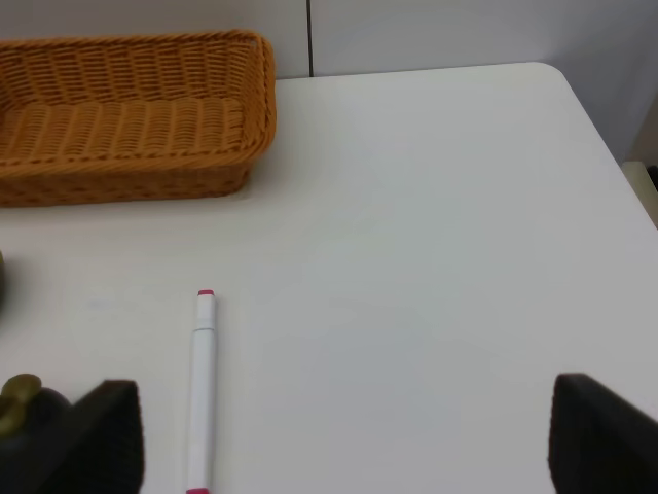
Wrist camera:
Q: From the fingertips, how far forward (along the gripper axis) is the marker?
A: 0.278 meters.
Q: Should the end effector go left or right so it's aligned with the marker?
A: Left.
